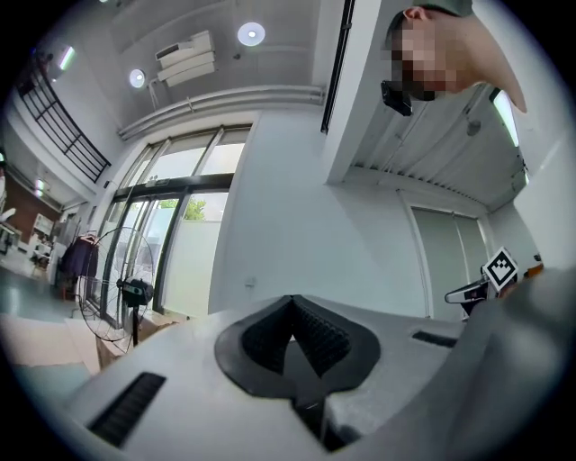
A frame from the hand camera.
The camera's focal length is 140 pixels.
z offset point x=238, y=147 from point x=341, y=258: 113 centimeters
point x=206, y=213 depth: 179 centimeters
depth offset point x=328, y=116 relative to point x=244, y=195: 31 centimeters
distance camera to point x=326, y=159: 153 centimeters
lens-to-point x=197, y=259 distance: 152 centimeters
